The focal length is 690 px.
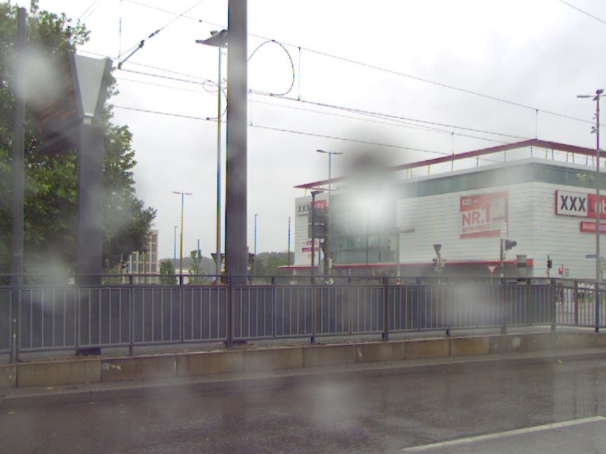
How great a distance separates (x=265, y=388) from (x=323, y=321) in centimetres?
176

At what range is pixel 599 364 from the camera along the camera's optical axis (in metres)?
14.1

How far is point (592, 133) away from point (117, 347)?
1953 inches

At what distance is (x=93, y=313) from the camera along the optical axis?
7.98 meters

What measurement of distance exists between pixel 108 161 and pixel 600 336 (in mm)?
30078

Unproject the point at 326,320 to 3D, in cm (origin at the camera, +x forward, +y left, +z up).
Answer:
(1027, -33, -132)

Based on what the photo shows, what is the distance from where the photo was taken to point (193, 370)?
853cm

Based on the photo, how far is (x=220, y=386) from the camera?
825 centimetres

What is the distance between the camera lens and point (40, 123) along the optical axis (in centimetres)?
913

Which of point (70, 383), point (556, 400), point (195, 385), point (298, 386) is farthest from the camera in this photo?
point (556, 400)

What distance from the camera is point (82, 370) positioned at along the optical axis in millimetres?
7734

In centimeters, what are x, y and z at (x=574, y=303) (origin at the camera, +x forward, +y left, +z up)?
(1413, -520, -145)

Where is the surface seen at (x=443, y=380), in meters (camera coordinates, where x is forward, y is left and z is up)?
(11.42, -2.22, -2.39)

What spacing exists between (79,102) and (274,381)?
4127mm

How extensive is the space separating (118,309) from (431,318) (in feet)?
18.1

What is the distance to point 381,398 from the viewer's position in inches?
415

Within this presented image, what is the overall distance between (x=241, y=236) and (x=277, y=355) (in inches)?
65.6

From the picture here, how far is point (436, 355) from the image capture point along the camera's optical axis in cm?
1093

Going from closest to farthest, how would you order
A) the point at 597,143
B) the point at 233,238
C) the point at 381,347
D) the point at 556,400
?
the point at 233,238 < the point at 381,347 < the point at 556,400 < the point at 597,143

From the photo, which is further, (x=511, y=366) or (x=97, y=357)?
(x=511, y=366)

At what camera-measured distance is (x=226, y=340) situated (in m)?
9.18

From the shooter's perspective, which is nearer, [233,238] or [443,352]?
[233,238]

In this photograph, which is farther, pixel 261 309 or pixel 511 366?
pixel 511 366
